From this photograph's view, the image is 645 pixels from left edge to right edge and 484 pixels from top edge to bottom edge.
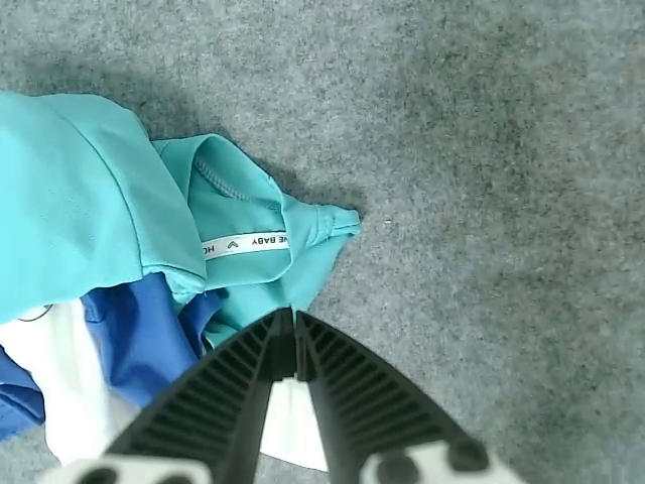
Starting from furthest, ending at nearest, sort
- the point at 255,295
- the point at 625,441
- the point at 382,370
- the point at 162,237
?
the point at 625,441 → the point at 255,295 → the point at 162,237 → the point at 382,370

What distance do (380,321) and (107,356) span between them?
0.14m

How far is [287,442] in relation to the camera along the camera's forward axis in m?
0.25

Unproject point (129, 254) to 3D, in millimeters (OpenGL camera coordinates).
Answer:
(-75, -4, -179)

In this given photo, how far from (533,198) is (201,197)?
0.18m

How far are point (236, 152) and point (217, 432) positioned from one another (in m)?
0.19

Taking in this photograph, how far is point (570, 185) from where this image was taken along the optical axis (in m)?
0.25

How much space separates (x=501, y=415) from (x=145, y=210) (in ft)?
0.72

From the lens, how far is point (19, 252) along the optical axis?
0.18 m

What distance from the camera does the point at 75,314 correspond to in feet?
0.63

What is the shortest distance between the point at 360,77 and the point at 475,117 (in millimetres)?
66

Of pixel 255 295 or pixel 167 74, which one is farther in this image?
pixel 167 74

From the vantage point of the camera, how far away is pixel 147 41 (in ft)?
0.85

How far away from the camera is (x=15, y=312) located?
0.18 m

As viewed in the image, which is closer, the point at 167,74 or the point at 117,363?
the point at 117,363

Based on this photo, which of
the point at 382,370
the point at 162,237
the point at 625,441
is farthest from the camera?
the point at 625,441

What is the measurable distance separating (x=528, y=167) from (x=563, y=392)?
0.417ft

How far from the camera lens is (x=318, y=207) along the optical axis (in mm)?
239

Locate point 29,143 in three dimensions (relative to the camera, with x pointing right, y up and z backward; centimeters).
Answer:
(-11.9, 4.1, -18.7)

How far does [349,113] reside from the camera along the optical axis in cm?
25.3

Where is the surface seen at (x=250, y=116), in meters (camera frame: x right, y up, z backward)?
(-0.040, 0.072, -0.258)

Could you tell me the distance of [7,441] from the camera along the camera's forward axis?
0.29m
